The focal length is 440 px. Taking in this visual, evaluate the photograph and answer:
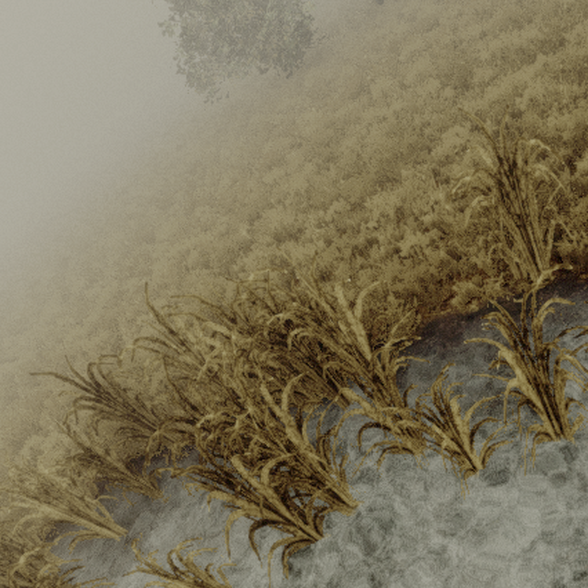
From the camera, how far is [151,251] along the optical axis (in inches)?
495

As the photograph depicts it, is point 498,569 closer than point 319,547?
Yes

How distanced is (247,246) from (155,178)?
41.3 ft

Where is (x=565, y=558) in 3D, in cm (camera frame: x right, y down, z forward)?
(187, 182, 285)

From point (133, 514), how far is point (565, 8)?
10.7 metres

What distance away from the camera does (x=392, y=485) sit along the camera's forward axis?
12.8 ft

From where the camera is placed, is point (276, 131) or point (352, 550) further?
point (276, 131)

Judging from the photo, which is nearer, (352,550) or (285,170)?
(352,550)

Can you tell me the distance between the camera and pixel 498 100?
702 cm

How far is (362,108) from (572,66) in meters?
5.19

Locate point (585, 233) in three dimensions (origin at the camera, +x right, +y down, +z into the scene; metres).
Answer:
(2.70, -0.54, 4.08)

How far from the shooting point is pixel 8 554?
4.64 m

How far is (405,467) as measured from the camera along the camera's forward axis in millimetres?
3963

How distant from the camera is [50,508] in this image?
468 centimetres

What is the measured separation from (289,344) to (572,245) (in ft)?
9.45

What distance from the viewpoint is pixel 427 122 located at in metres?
8.50

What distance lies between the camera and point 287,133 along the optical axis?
12.4 m

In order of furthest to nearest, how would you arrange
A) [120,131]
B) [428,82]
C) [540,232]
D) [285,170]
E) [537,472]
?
[120,131] → [285,170] → [428,82] → [540,232] → [537,472]

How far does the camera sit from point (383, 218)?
6.51 m

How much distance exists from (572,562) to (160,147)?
94.2 feet

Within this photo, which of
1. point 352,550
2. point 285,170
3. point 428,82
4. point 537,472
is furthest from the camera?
point 285,170

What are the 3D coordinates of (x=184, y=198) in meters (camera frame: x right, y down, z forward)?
(-3.62, -3.12, 15.13)

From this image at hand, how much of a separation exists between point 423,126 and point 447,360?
5.60m
